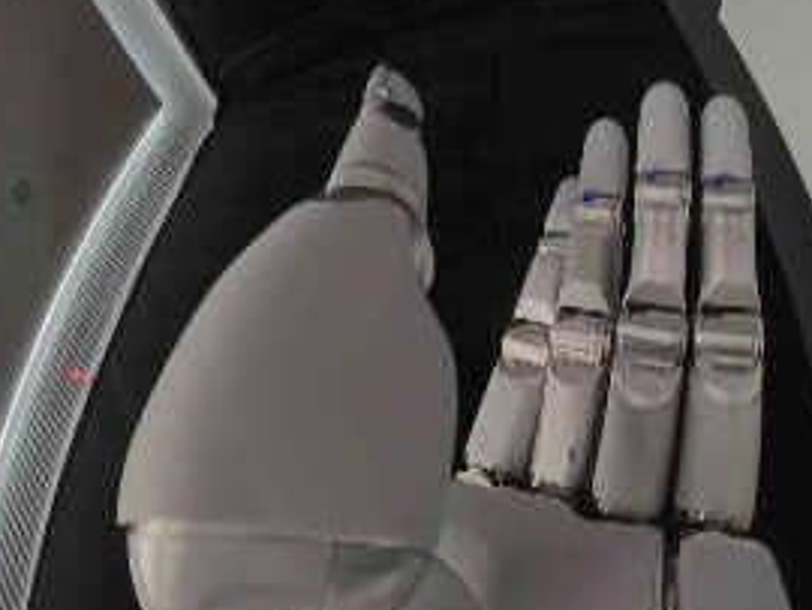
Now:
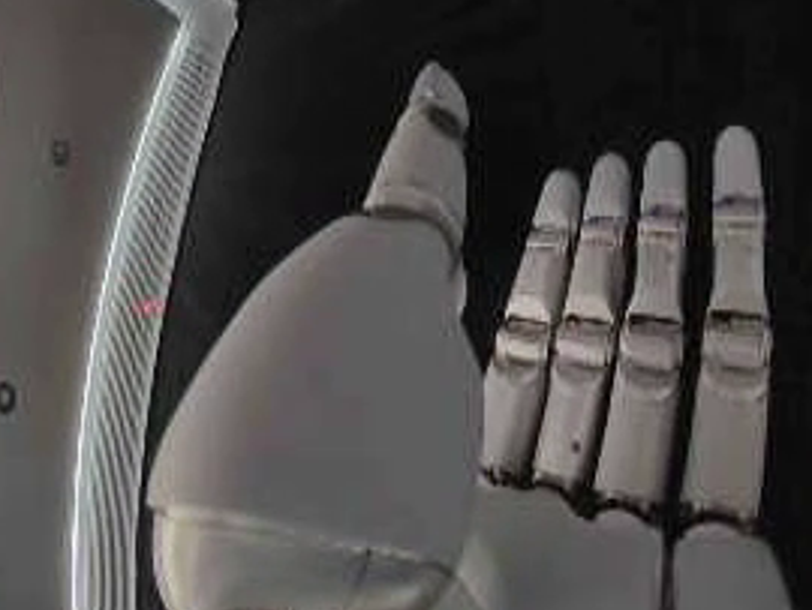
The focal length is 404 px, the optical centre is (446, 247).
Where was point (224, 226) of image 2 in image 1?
[167, 319]
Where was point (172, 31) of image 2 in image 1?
[153, 112]
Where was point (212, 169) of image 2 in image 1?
[164, 258]
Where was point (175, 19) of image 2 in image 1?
[158, 101]
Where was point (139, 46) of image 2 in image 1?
[118, 115]
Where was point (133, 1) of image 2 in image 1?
[122, 71]
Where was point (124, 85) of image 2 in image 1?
[97, 148]
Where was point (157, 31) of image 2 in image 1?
[138, 107]
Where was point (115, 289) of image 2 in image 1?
[50, 345]
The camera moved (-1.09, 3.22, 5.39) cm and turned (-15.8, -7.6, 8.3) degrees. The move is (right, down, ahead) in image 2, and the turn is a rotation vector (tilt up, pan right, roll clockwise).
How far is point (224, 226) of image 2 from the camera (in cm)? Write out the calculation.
Same point in image 1: (167, 319)
Lens distortion: too large to triangulate
Depth by eye ≈ 121.4 cm
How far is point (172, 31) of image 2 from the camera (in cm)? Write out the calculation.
Same point in image 1: (153, 112)
Lens distortion: too large to triangulate
Depth by eye ≈ 128.1 cm
